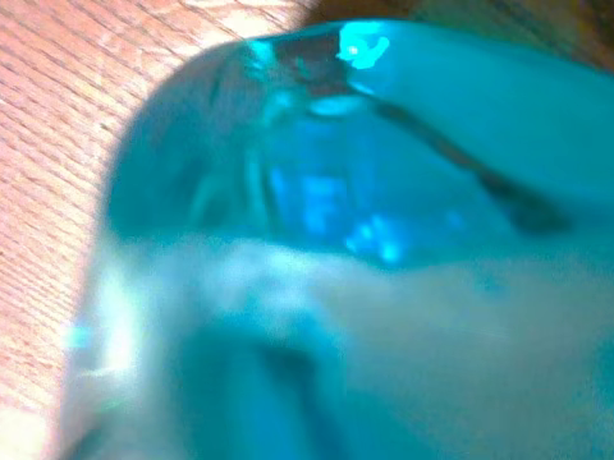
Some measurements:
camera to the point at (136, 228) distance pls
Measure in cm.
10.8
camera to the point at (459, 122) distance pls
Measure in cm.
7.3
camera to the point at (527, 84) distance pls
Measure in cm.
6.7
camera to the point at (305, 170) distance pls
Measure in cm.
8.8
